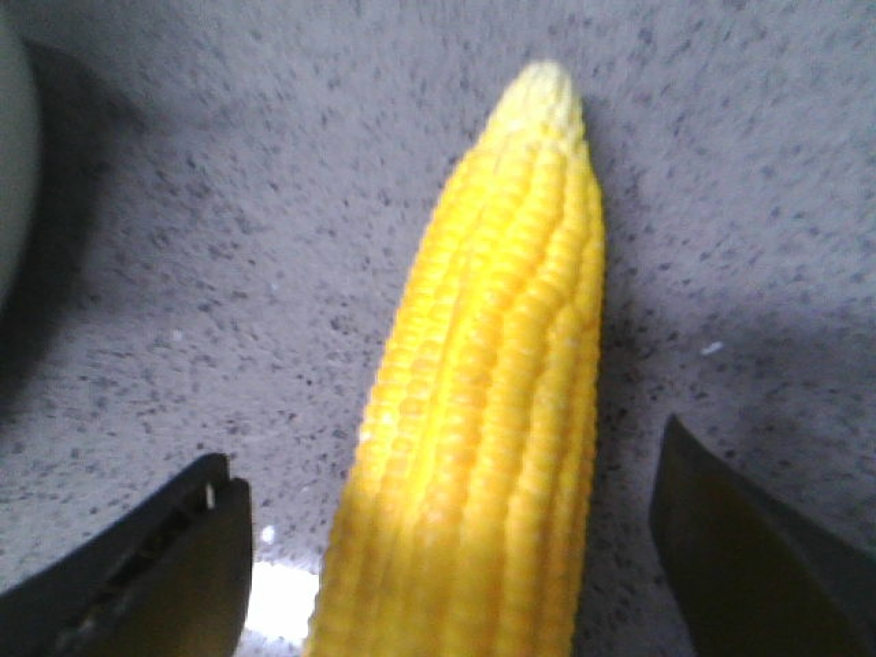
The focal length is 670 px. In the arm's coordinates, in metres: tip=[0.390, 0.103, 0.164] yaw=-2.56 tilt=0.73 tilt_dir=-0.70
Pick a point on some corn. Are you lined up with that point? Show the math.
Corn: at (493, 385)
Going straight down, the gripper lands at: (461, 500)
Gap right in the picture ≈ 0.006 m
Gap up in the picture ≈ 0.021 m
Picture right, in the arm's axes = (cos(yaw), sin(yaw)) = (cos(-2.56), sin(-2.56)) = (-0.836, -0.549)
Picture up, in the arm's axes = (-sin(yaw), cos(yaw)) = (0.549, -0.836)
Move = gap right × picture right + gap up × picture up = 0.006 × (-0.836, -0.549) + 0.021 × (0.549, -0.836) = (0.007, -0.021) m
Goal = tip + move = (0.390, 0.103) + (0.007, -0.021) = (0.397, 0.082) m
Distance to move = √(0.007² + (-0.021)²) = 0.022 m
Lined up (within 0.02 m)? 0.022 ≥ 0.02, so no
